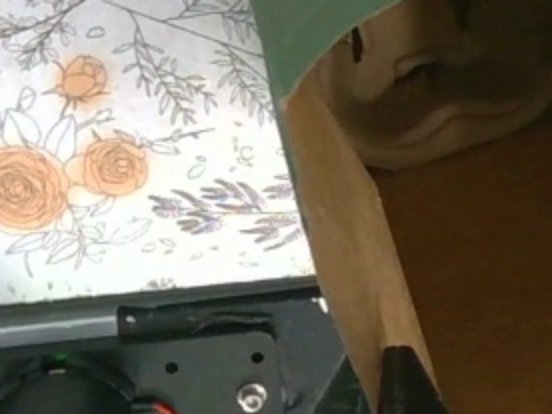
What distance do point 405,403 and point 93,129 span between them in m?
0.292

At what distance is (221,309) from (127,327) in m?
0.044

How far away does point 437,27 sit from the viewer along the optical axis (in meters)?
0.331

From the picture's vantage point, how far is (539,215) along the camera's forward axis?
265 mm

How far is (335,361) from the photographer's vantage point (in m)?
0.429

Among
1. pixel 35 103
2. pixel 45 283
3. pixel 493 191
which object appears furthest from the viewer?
pixel 45 283

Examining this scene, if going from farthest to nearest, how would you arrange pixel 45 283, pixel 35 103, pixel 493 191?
1. pixel 45 283
2. pixel 35 103
3. pixel 493 191

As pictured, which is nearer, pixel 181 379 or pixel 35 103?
pixel 35 103

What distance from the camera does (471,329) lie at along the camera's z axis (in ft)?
0.734

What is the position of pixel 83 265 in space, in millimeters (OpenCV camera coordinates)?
(-85, 26, 403)

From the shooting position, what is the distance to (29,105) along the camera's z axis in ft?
1.227

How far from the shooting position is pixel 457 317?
23.0 centimetres

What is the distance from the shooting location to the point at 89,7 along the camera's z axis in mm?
360

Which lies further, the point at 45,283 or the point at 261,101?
the point at 45,283

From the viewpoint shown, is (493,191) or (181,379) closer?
(493,191)

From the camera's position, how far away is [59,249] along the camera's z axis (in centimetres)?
39.9

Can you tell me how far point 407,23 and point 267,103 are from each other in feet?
0.247

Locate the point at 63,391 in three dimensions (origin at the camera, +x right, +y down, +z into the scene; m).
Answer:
(-0.089, 0.079, 0.379)

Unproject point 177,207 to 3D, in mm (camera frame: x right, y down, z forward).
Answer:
(-43, 0, 394)

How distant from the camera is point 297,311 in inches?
16.39

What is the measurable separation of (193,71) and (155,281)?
0.100 metres

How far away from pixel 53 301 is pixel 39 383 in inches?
1.64

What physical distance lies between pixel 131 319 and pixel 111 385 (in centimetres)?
3.1
